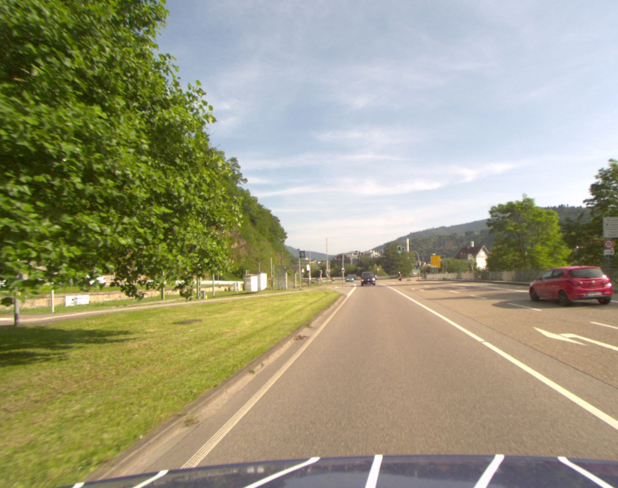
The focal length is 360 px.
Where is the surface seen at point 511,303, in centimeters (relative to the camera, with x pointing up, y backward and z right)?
(-265, -1455, 918)

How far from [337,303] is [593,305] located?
1331 cm

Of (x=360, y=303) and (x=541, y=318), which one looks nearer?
(x=541, y=318)

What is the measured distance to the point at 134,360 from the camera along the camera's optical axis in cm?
822

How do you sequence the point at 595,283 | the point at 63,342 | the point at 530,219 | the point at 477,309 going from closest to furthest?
the point at 595,283 → the point at 63,342 → the point at 477,309 → the point at 530,219

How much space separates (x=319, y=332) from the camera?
10.5 m

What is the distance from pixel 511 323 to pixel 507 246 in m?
36.7

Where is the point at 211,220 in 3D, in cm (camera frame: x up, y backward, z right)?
(53, -957, -225)

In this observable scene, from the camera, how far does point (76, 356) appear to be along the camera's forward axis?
9201mm

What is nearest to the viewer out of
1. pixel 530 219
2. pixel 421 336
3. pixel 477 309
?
pixel 421 336

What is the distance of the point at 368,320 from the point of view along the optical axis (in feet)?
40.6

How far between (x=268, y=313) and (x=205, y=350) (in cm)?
775

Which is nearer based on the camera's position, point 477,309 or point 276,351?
point 276,351

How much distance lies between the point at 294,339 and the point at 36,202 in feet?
18.7

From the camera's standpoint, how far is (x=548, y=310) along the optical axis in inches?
453

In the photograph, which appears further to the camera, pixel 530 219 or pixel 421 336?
pixel 530 219

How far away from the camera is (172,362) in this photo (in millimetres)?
7849

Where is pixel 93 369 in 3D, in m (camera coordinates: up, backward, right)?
(-2.43, -7.54, -3.94)

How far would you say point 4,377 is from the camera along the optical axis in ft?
25.1

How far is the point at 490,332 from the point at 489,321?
1.94 meters

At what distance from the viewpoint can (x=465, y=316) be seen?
448 inches

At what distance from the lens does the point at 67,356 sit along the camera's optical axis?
30.9ft

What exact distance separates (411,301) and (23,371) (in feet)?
50.6
